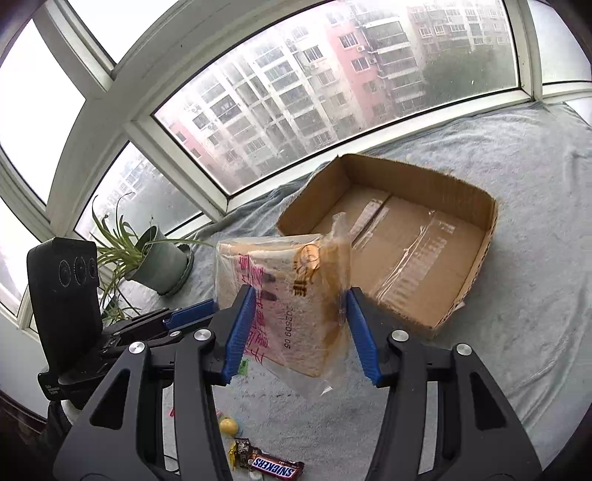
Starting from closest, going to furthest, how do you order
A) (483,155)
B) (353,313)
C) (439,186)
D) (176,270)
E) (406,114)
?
(353,313)
(439,186)
(483,155)
(406,114)
(176,270)

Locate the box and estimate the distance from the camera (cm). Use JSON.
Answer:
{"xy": [463, 266], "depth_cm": 21.0}

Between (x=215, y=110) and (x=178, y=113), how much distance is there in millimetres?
80

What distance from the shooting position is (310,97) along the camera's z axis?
37.1 centimetres

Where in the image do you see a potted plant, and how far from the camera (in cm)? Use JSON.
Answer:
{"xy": [155, 259], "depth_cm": 41.5}

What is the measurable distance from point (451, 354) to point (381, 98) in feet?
1.456

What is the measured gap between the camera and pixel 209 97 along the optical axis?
1.166 ft

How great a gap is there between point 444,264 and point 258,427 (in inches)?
12.09

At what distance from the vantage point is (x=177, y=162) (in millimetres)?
414

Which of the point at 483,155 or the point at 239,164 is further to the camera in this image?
the point at 239,164

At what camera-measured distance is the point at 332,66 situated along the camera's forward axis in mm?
324

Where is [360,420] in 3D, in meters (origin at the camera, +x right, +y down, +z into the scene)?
(0.066, 0.195, 0.172)

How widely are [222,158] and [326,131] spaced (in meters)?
0.228

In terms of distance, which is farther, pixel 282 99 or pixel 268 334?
pixel 282 99

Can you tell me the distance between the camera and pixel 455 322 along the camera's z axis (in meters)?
0.186

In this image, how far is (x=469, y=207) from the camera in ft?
0.715

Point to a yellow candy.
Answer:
(228, 426)

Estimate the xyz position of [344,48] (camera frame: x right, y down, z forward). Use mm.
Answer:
(83, -323, 294)

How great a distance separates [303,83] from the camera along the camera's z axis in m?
0.349

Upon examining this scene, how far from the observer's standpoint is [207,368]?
0.211 feet
